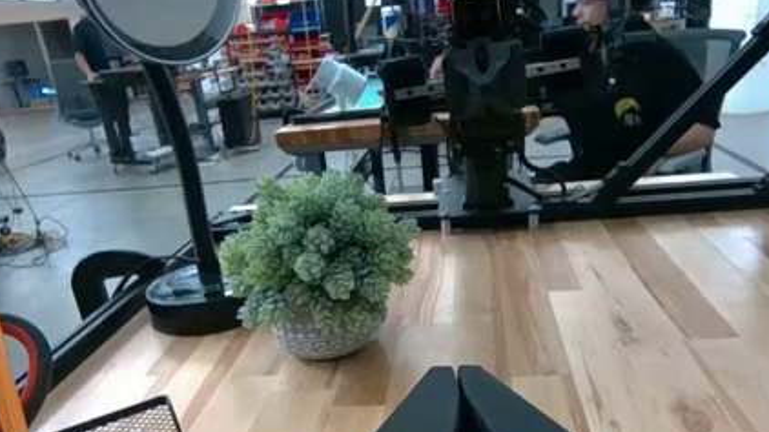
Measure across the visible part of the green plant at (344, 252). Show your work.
Actual size ≈ 13.9 cm
Opposite edges: (225, 242), (410, 259)
Apparent size = √((410 - 225)² + (259 - 242)²) = 186 px
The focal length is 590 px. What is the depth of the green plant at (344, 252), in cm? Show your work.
Distance = focal length × actual size / apparent size = 590 × 13.9 / 186 = 44.1 cm
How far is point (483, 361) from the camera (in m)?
0.448
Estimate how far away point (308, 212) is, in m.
0.420
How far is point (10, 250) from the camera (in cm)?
366.4
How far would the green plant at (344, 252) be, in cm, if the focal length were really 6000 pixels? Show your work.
Distance = focal length × actual size / apparent size = 6000 × 13.9 / 186 = 448.4 cm
